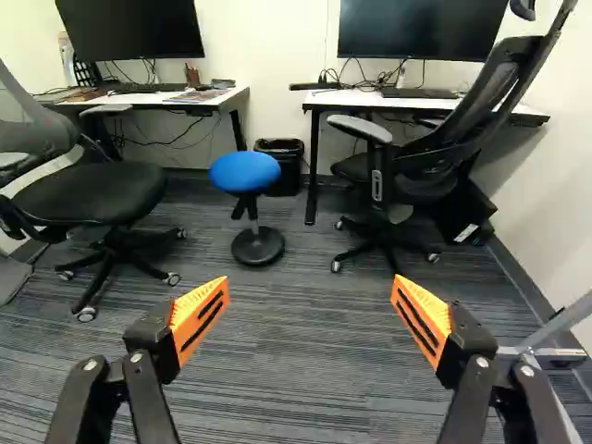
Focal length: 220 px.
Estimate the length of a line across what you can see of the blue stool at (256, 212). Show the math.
Physical size: about 59.5 cm
Edge pixels: (238, 151), (271, 261)
Size in pixels = sqrt((271 - 238)^2 + (261 - 151)^2) = 115 px
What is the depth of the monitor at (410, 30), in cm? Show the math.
Physical size: about 80.5 cm
Edge pixels: (339, 30), (498, 30)
Size in pixels = 498 - 339 = 159 px
Distance from the camera = focal length * physical size / size in pixels = 220 * 80.5 / 159 = 111.4 cm
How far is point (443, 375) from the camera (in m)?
0.12
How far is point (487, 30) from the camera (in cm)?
108.0
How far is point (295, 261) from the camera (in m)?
1.32
